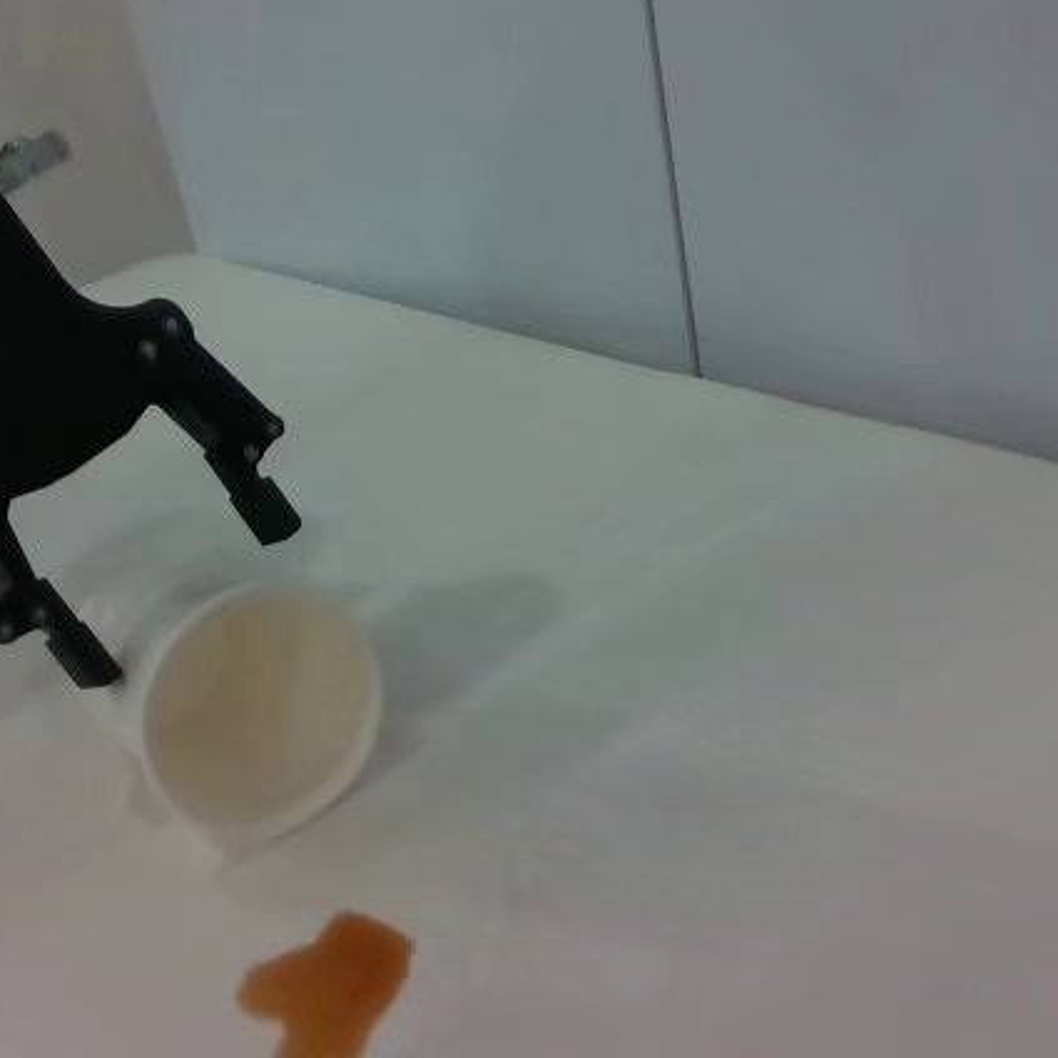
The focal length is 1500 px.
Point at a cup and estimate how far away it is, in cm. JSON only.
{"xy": [247, 703], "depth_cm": 44.4}
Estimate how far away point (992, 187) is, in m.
0.503
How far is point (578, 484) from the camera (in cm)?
58.0
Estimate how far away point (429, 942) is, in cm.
37.8
